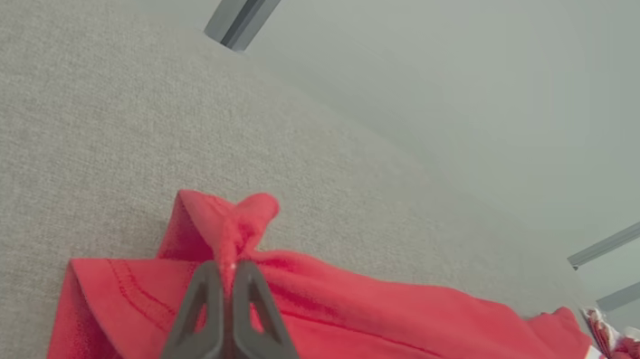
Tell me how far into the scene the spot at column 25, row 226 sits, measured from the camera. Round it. Around 14 cm.
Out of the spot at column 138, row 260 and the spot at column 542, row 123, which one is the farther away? The spot at column 542, row 123, by depth.
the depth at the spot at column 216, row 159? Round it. The depth is 24 cm.
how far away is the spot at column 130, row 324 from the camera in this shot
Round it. The spot at column 130, row 324 sits about 13 cm away.
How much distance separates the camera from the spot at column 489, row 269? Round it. It's roughly 41 cm from the lens.
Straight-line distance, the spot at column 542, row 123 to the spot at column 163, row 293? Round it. About 87 cm.
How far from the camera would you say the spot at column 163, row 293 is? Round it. Its depth is about 14 cm.
